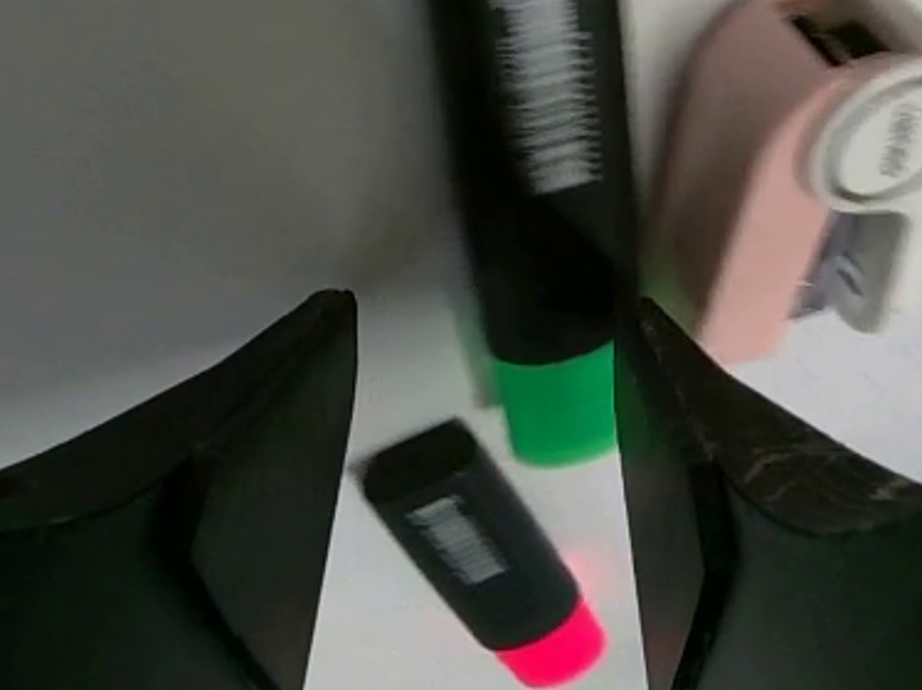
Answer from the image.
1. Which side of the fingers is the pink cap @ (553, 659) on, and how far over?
Maybe 0.6 inches right.
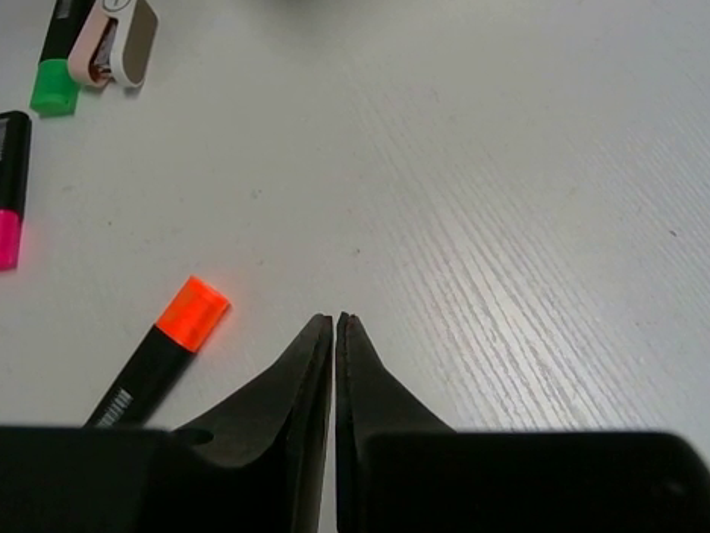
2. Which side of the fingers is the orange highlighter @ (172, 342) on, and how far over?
Maybe 3.6 inches left.
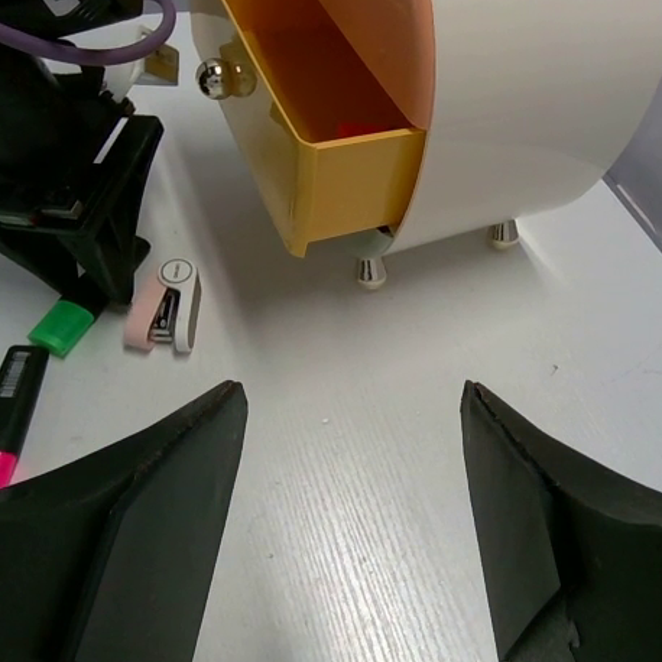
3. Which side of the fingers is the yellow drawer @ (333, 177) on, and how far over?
Maybe 0.6 inches left.
